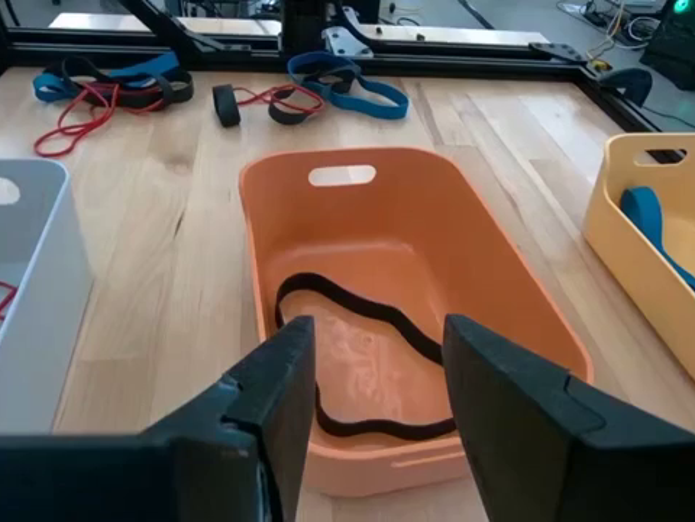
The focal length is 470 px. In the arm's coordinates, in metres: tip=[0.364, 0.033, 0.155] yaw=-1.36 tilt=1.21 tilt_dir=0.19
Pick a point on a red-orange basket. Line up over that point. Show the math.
Red-orange basket: pixel (504, 248)
Spot straight below the gripper: below the image
Offset right in the image: about 0.090 m
Offset up in the image: about 0.131 m
Image right, in the arm's axes = (cos(yaw), sin(yaw)) = (cos(-1.36), sin(-1.36)) = (0.209, -0.978)
Image up, in the arm's axes = (-sin(yaw), cos(yaw)) = (0.978, 0.209)
Move = offset right * image right + offset up * image up = 0.090 * (0.209, -0.978) + 0.131 * (0.978, 0.209) = (0.147, -0.061) m
Target = tip + move = (0.364, 0.033) + (0.147, -0.061) = (0.511, -0.028) m
Length of the move = sqrt(0.147^2 + (-0.061)^2) = 0.159 m
Lined up before moving (within 0.02 m)? 0.159 >= 0.02, so no
